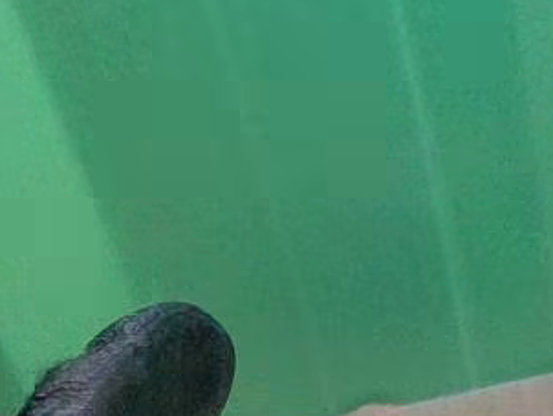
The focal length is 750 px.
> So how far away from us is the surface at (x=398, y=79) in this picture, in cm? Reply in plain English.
The depth of the surface at (x=398, y=79) is 34.6 centimeters.
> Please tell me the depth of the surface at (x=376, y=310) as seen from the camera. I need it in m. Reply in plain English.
Looking through the camera, the surface at (x=376, y=310) is about 0.384 meters away.
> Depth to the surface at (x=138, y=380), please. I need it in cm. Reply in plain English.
The surface at (x=138, y=380) has a depth from the camera of 7.7 centimeters.
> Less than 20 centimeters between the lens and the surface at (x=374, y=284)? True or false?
False
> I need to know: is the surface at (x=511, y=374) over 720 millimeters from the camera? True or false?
False
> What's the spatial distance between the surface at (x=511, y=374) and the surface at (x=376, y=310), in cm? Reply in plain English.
The distance from the surface at (x=511, y=374) to the surface at (x=376, y=310) is 8.4 centimeters.
